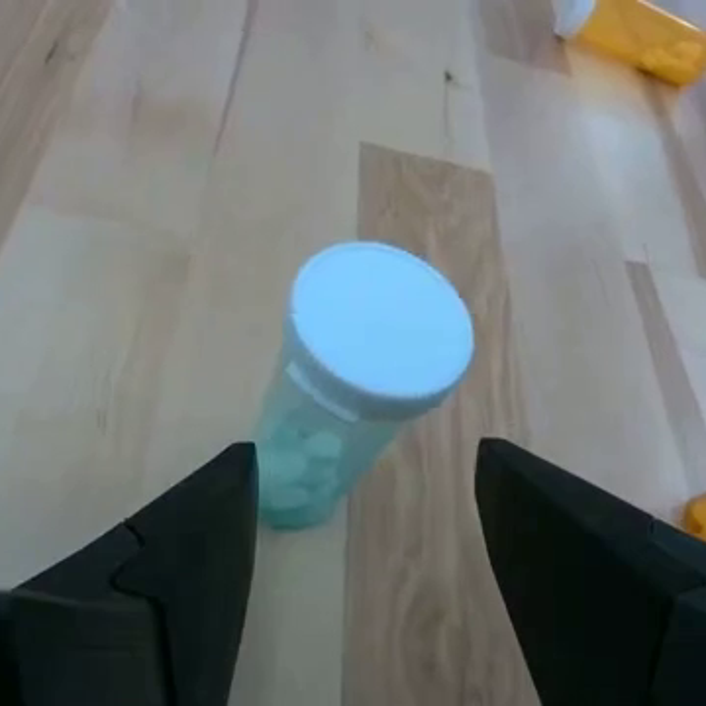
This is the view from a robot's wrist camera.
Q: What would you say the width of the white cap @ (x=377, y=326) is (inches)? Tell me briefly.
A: Something like 1.0 inches.
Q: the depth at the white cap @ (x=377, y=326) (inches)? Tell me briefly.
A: Roughly 3.3 inches.
